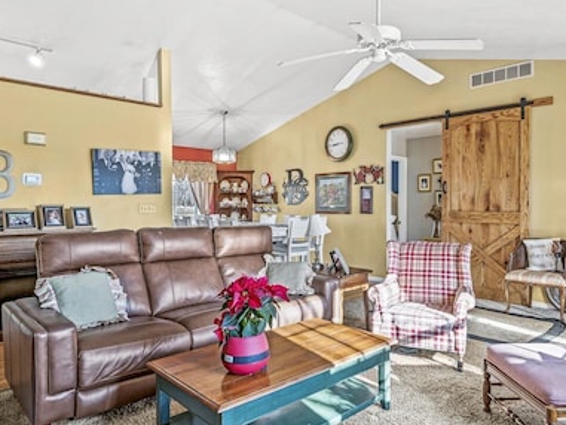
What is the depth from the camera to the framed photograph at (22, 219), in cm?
428.1
